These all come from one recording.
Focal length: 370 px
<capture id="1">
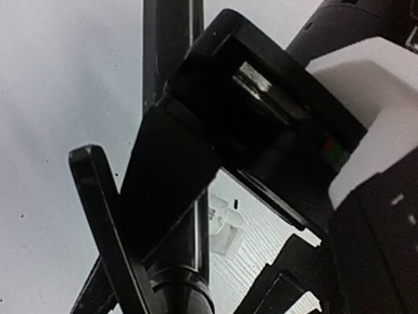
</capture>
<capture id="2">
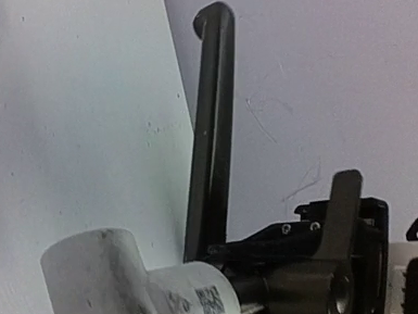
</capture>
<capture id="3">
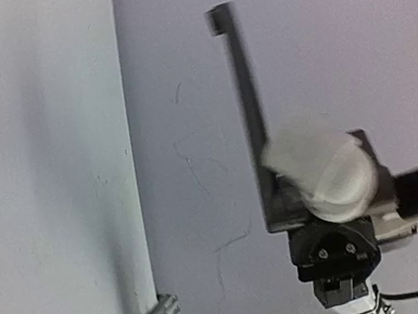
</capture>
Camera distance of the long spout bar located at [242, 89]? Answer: 25.8 centimetres
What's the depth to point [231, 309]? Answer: 77.3 centimetres
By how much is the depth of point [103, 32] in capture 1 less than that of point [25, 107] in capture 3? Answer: 6.9 centimetres
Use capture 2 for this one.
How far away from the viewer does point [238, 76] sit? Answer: 69.3 centimetres
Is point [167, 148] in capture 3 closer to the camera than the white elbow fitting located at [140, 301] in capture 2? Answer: No
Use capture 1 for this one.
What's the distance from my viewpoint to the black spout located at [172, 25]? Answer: 16.0 centimetres
